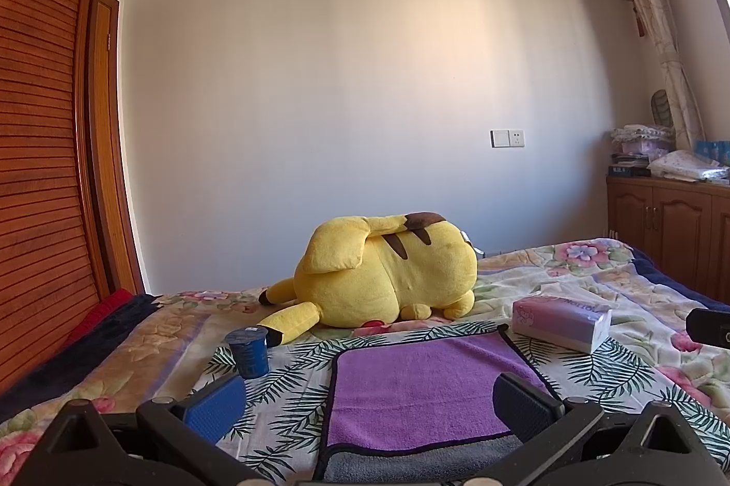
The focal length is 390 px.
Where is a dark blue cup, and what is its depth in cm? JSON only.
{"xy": [250, 356], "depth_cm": 55.4}
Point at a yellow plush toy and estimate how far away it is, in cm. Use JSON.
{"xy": [389, 271], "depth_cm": 77.7}
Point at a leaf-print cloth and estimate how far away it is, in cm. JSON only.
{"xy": [291, 394], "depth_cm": 51.3}
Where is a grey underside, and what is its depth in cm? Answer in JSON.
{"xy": [410, 464], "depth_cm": 34.2}
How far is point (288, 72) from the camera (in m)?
1.564
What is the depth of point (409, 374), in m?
0.534
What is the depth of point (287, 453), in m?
0.382
